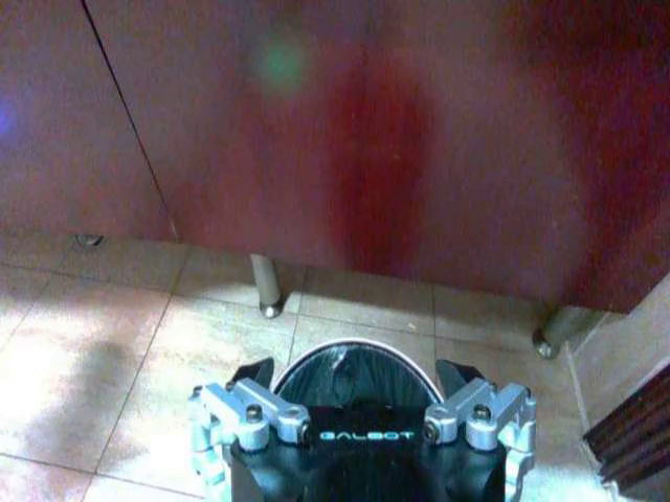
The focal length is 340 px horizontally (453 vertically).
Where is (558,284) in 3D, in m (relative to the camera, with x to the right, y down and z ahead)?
(0.338, 0.034, 0.520)

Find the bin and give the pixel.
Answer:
(335,379)

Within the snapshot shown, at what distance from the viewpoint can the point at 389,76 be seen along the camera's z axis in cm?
36.1

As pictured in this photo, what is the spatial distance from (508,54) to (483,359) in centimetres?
52.7

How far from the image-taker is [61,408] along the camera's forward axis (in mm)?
682

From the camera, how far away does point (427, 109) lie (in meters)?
0.38

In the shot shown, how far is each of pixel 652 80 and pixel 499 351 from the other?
50.1 centimetres

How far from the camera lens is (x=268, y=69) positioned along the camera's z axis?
37.7 centimetres

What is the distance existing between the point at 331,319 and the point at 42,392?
605mm

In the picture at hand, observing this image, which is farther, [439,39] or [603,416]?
[603,416]

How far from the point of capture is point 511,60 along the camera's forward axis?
331 mm

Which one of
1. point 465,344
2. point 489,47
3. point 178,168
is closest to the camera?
point 489,47

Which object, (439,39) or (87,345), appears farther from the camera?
(87,345)

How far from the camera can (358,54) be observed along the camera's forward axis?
1.153 ft

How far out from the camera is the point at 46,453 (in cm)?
64.0

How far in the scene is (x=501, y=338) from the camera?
0.75 metres

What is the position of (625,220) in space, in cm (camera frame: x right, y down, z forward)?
(36.2, -3.4, 42.7)

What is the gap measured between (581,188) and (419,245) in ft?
0.68
